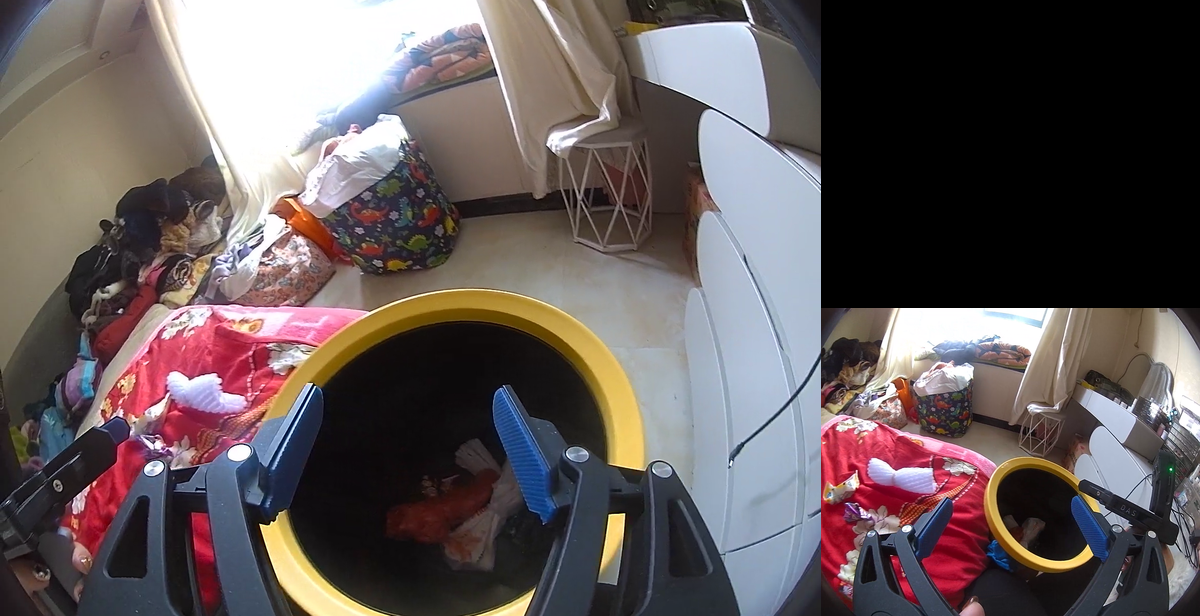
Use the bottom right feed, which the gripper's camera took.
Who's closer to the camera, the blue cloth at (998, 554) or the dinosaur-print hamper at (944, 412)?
The blue cloth is the nearer one.
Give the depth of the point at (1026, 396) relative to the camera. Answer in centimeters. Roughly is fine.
I'd say 117 cm.
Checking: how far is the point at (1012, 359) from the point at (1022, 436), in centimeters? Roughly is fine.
About 78 cm apart.
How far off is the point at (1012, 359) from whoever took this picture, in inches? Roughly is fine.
About 44 in.
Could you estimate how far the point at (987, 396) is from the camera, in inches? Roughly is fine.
Close to 53 in.
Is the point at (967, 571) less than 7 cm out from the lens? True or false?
false
